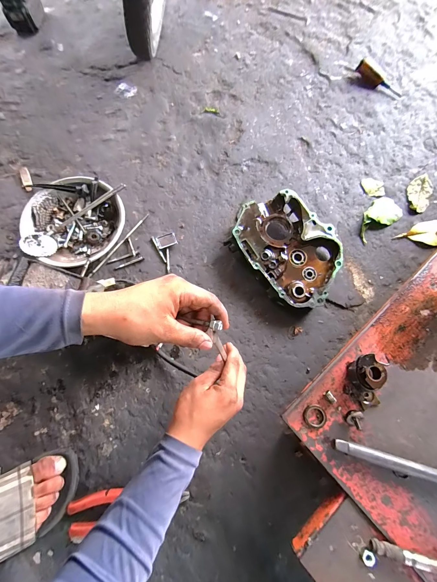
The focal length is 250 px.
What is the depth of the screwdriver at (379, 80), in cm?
71.7
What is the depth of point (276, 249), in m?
0.503
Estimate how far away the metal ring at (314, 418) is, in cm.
31.8
